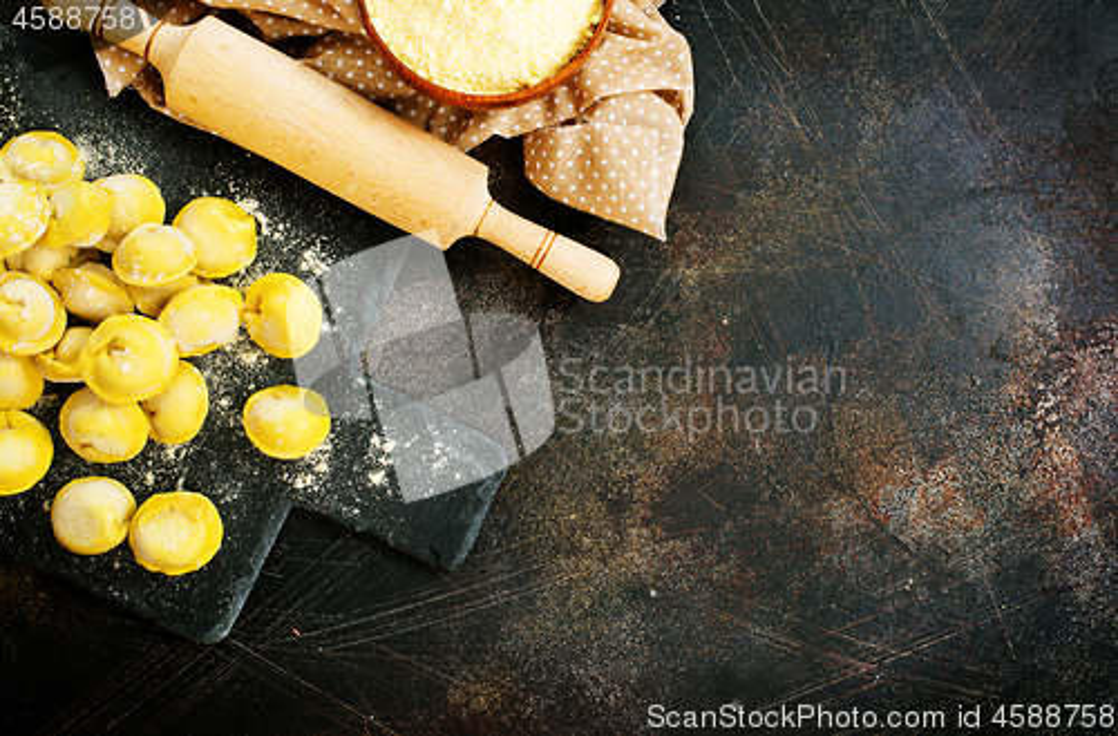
[request] Let me check the distance from the rolling pin handle @ x=551, y=253 to the yellow dough ball @ x=128, y=359. Answer in inches.
[reply] around 7.7 inches
[request] Is the point at x=609, y=517 farther from the camera than the yellow dough ball @ x=128, y=359, or is it the other way around?
[reply] the point at x=609, y=517
[request] For this image, determine the depth of the rolling pin handle @ x=551, y=253. Answer in inches.
[reply] around 15.1 inches
